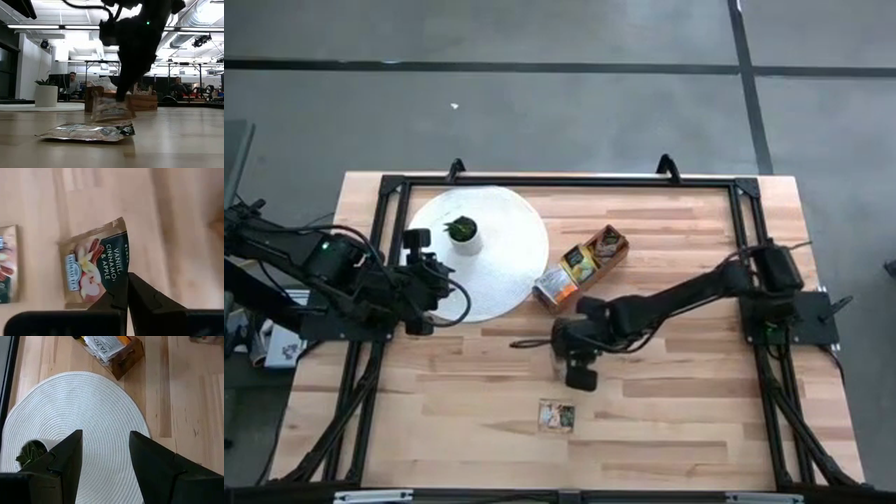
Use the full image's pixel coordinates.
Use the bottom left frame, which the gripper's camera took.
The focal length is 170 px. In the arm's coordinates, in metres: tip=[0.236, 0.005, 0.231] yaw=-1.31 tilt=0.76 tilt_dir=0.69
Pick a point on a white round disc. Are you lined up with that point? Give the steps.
White round disc: pixel (76, 418)
Going straight down, the gripper lands at: (145, 458)
Gap right in the image ~ -0.141 m
Gap up in the image ~ 0.086 m
Image right, in the arm's axes = (cos(yaw), sin(yaw)) = (cos(-1.31), sin(-1.31)) = (0.258, -0.966)
Image up, in the arm's axes = (-sin(yaw), cos(yaw)) = (0.966, 0.258)
Move = gap right * image right + gap up * image up = -0.141 * (0.258, -0.966) + 0.086 * (0.966, 0.258) = (0.047, 0.158) m
New position = tip + move = (0.236, 0.005) + (0.047, 0.158) = (0.283, 0.163) m
Length of the move = sqrt(0.047**2 + 0.158**2) = 0.165 m
Lined up (within 0.02 m)? 0.165 >= 0.02, so no
